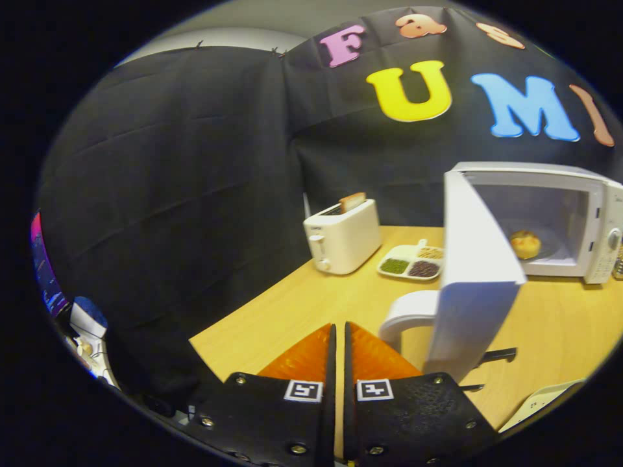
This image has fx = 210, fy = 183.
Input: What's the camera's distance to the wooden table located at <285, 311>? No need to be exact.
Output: ~425 millimetres
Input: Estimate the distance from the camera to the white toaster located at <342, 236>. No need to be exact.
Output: ~460 millimetres
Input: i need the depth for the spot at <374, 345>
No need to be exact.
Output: ~102 millimetres
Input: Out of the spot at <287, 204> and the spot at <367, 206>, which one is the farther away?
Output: the spot at <287, 204>
